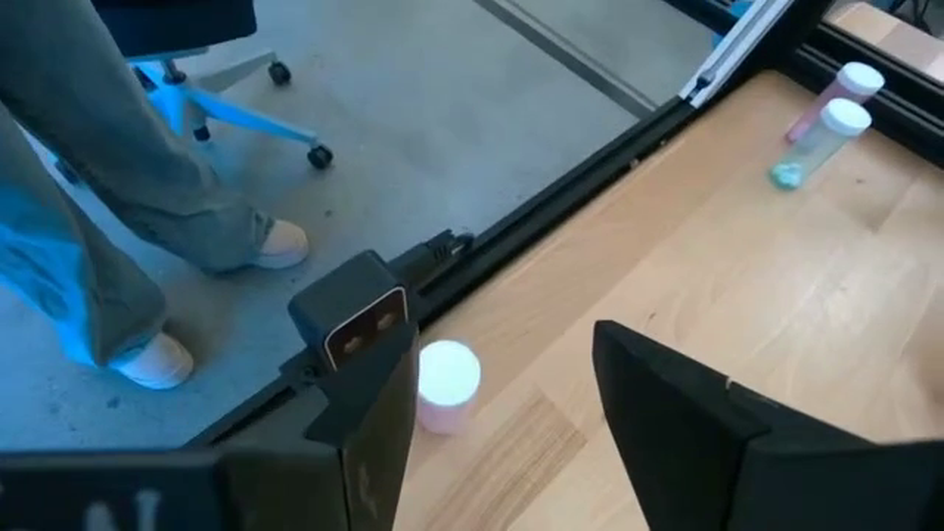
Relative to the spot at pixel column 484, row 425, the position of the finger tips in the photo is higher.
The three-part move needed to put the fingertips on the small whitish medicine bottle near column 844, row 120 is 0.22 m right, 0.04 m up and 0.21 m forward.
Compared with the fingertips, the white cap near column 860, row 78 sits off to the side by 0.25 m right.
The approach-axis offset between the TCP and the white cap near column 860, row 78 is 0.24 m.
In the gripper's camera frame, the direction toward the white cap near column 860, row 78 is up.
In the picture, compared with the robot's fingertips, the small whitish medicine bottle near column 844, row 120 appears higher.
